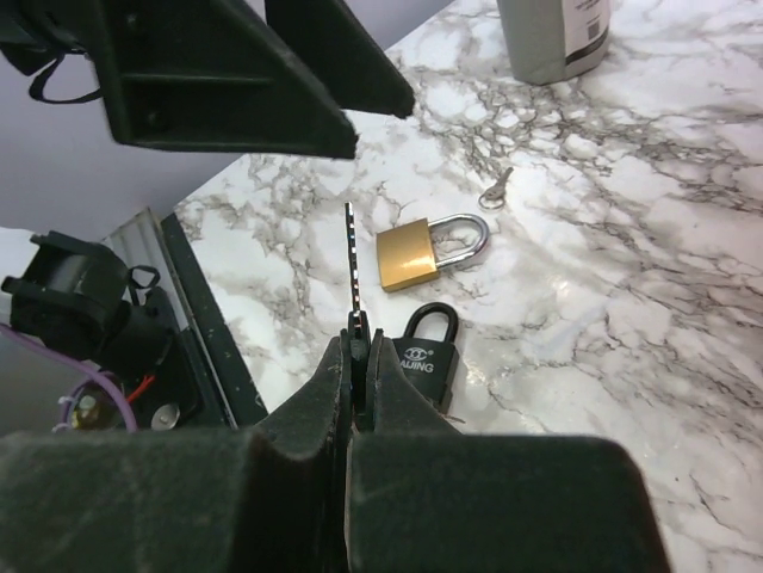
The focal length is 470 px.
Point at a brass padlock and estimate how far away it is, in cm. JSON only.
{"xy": [409, 263], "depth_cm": 40.4}
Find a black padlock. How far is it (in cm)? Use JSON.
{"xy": [427, 361], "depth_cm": 33.1}
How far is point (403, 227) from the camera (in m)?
0.43
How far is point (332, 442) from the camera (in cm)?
7.3
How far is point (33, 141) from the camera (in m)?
0.57
